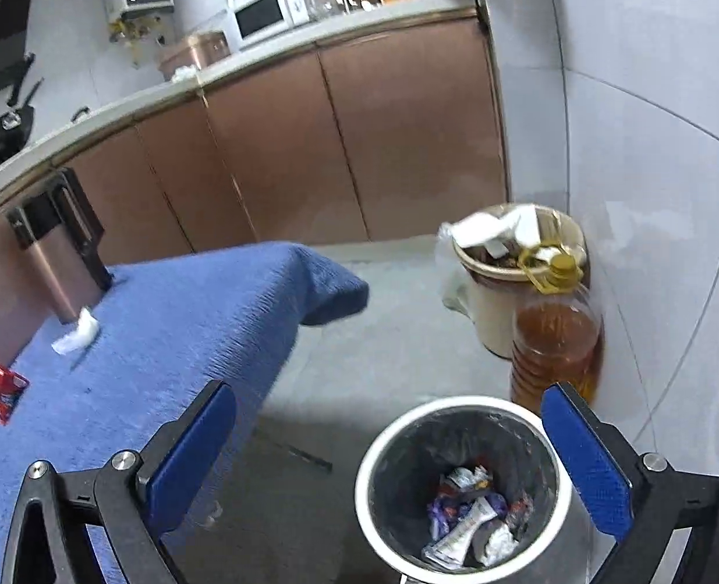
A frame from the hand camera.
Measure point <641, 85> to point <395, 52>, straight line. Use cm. 70.0
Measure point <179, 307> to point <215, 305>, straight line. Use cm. 6.9
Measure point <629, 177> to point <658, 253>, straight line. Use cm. 12.4
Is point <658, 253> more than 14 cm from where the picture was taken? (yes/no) Yes
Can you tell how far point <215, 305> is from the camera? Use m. 0.392
